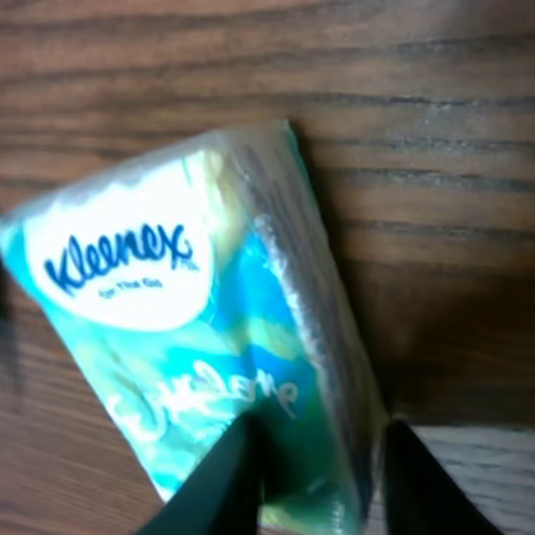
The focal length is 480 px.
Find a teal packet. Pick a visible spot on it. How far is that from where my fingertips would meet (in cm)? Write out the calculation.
Where the fingertips would meet: at (333, 442), depth ≈ 9.5 cm
Teal packet: at (168, 257), depth ≈ 7.6 cm
Forward = object depth - fingertip depth = 7.6 - 9.5 = -1.9 cm
Right of the fingertips ≈ -2.6 cm
Down from the fingertips ≈ -3.6 cm
Straight-line distance = √(forward² + right² + down²) = √((-1.9)² + (-2.6)² + (-3.6)²) = 4.8 cm
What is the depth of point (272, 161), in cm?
8.0
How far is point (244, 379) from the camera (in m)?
0.080
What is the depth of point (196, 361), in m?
0.082
